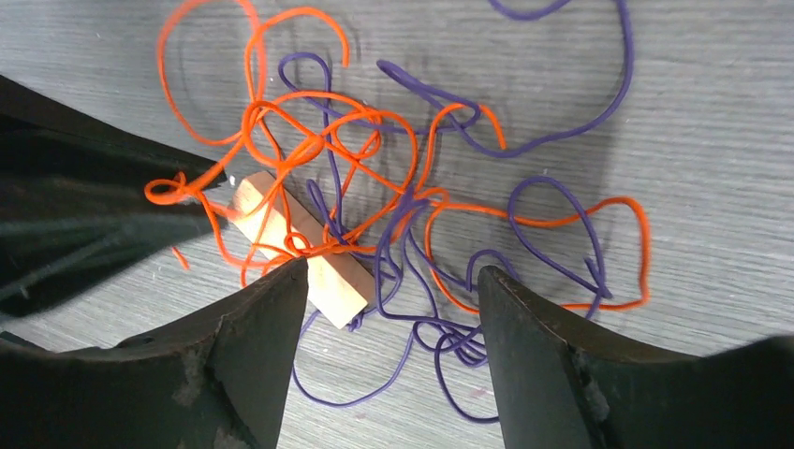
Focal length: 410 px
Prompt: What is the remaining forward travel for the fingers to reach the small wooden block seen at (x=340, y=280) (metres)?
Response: Roughly 0.008 m.

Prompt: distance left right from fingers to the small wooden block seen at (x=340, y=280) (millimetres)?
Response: 22 mm left or so.

